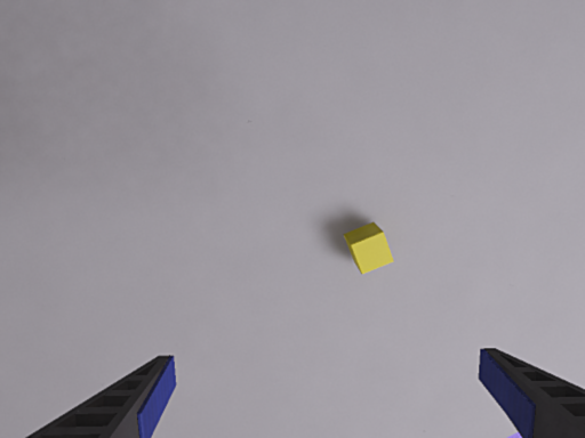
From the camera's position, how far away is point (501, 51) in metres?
0.25

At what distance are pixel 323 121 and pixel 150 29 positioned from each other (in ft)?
0.37

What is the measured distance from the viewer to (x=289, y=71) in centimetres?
24.3

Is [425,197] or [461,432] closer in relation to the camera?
[425,197]

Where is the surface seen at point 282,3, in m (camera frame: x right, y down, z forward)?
(-0.006, -0.123, 0.233)

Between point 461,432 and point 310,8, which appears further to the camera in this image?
point 461,432

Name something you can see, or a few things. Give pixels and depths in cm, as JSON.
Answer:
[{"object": "cube", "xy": [368, 248], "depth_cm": 25.5}]

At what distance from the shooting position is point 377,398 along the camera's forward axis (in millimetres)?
315

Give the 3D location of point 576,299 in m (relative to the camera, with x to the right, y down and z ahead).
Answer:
(0.212, 0.060, 0.306)

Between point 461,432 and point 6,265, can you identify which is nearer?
point 6,265

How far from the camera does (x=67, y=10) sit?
22.5cm

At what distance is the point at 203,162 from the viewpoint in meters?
0.25

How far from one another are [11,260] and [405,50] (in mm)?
278

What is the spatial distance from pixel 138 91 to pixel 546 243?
29.0 cm

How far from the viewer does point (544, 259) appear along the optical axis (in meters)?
0.29

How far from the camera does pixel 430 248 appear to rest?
0.930 feet

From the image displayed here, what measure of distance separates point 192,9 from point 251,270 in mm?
163

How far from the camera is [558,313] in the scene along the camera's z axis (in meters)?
0.31
